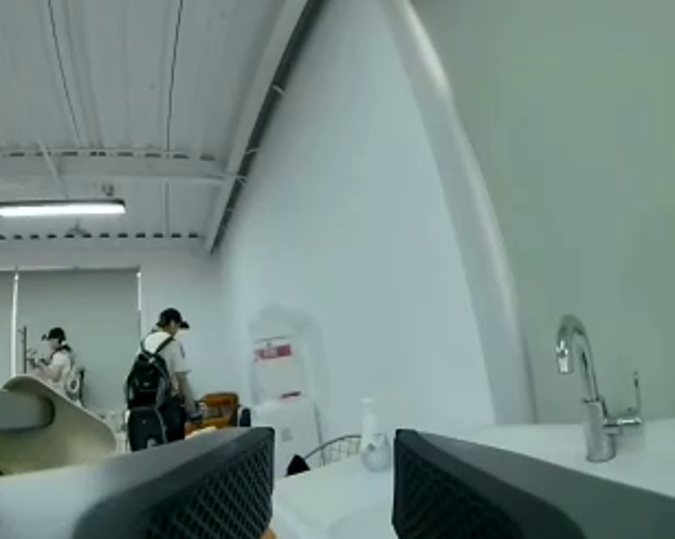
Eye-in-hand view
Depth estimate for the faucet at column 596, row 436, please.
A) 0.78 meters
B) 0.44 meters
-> B)
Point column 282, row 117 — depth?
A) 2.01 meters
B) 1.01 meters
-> A)
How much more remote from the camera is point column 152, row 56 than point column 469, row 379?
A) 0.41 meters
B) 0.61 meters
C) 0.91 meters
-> C)
